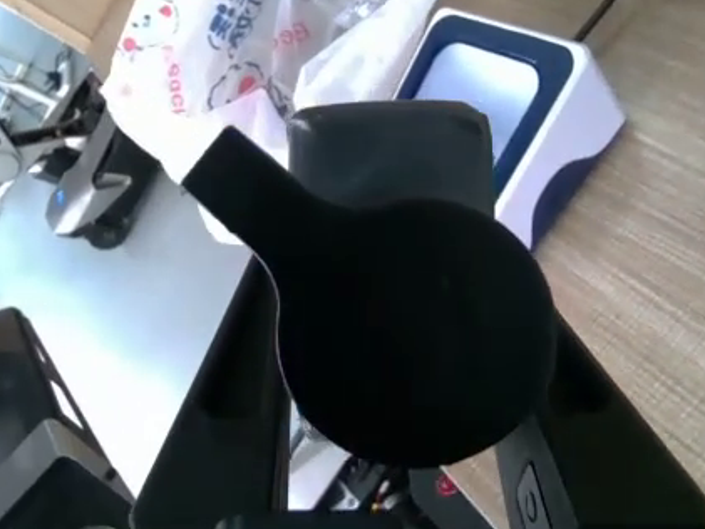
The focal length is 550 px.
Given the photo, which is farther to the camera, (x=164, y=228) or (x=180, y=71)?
(x=164, y=228)

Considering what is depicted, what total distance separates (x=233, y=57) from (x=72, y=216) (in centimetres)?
161.9

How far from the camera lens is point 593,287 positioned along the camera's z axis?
0.273 meters

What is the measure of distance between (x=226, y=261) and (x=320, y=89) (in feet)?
4.599

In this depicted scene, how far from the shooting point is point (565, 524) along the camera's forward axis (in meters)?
0.072

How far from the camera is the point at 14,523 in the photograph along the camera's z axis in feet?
1.530

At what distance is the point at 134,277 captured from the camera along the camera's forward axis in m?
1.923

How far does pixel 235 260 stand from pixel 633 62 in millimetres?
1440

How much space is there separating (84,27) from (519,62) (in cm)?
67.4

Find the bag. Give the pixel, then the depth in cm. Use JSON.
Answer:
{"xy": [233, 46], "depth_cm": 49.7}

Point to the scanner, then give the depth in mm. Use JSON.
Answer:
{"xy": [531, 94], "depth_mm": 247}

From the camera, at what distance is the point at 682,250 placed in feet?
0.838

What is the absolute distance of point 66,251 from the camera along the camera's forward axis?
2.284m

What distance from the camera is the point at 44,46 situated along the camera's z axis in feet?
10.071

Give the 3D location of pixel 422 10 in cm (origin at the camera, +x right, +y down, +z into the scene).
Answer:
(3.6, -13.3, 29.1)

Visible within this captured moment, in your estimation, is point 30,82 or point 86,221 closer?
point 86,221

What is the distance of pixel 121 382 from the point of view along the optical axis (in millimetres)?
1795

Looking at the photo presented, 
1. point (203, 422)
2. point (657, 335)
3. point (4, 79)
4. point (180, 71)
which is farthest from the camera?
point (4, 79)

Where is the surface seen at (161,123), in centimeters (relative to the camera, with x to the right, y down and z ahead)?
(-12.3, -9.1, 35.1)
